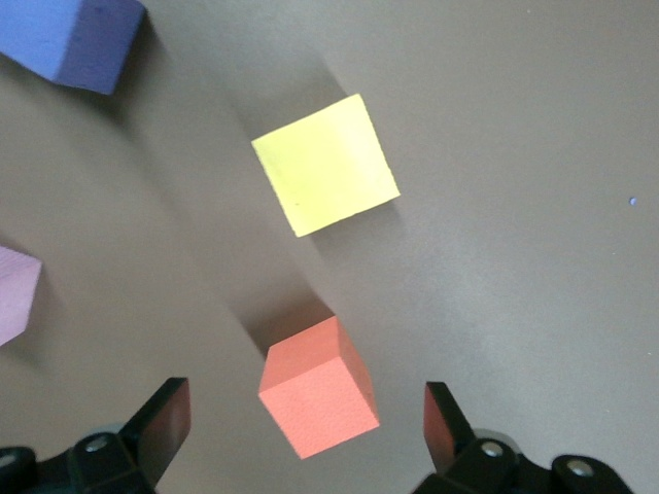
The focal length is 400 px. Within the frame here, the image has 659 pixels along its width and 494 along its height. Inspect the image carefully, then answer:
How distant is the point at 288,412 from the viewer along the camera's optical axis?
0.258 m

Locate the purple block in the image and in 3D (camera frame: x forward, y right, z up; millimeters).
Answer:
[77, 35], at (207, -133, 113)

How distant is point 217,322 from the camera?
0.308m

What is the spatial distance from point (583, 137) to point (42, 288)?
40.7 cm

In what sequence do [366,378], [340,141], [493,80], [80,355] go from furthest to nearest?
[80,355] → [366,378] → [493,80] → [340,141]

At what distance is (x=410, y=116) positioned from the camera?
26.8 cm

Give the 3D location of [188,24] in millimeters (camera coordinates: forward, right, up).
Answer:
(252, -92, 145)

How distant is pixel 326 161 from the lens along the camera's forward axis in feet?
0.713

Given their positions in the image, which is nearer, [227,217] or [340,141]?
[340,141]

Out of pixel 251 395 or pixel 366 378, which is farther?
pixel 251 395

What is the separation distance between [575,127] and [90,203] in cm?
34.2

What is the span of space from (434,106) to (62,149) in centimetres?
25.5

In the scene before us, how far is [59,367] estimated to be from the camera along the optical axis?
12.49 inches

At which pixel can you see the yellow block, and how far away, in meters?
[324, 166], 0.218 meters

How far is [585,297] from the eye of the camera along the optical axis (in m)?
0.304

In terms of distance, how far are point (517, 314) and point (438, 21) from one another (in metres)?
0.217

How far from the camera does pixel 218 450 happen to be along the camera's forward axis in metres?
0.340

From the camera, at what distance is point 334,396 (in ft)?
0.838

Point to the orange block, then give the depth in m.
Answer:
(317,386), 0.253 m

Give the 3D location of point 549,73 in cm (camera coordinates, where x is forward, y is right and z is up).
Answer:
(26.1, 14.3, 11.7)
